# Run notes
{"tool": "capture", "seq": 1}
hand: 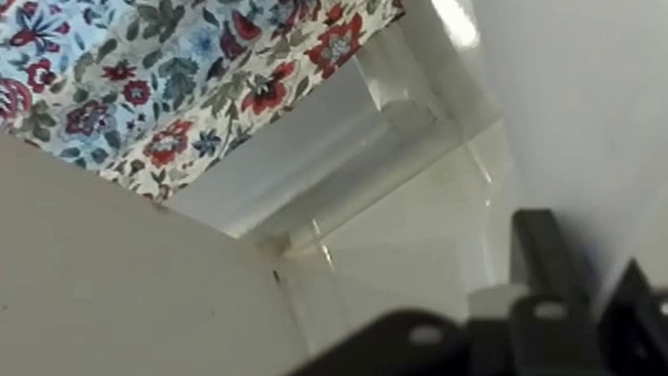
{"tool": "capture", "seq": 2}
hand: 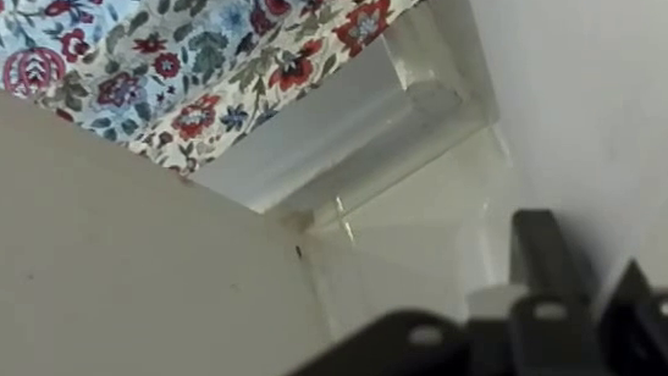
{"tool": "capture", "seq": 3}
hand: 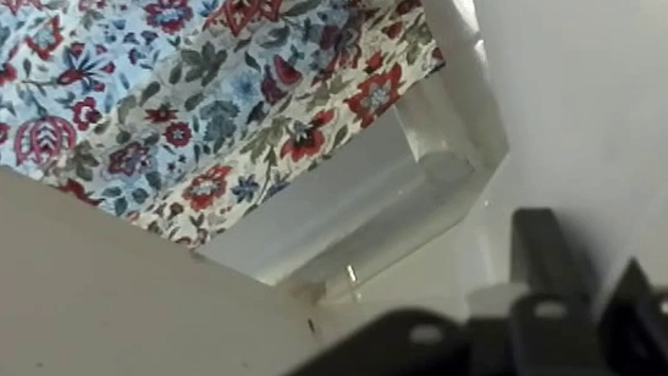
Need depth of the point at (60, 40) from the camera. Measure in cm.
76.2 cm
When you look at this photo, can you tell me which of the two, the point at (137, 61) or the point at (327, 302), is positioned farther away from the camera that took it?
The point at (137, 61)
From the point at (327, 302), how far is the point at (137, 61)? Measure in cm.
28.7 cm
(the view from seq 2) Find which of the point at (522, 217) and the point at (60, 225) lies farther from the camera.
The point at (60, 225)
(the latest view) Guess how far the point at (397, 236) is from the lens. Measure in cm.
57.4 cm
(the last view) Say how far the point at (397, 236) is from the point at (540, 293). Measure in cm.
44.5 cm
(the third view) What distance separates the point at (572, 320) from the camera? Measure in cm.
12.3 cm
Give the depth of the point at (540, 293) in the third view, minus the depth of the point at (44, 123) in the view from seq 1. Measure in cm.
-55.1 cm
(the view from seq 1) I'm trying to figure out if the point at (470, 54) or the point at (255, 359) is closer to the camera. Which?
The point at (255, 359)
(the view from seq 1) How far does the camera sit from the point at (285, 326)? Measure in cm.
52.9 cm
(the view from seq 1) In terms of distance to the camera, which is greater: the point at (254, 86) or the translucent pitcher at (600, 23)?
The point at (254, 86)
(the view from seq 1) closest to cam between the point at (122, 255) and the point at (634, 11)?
The point at (634, 11)
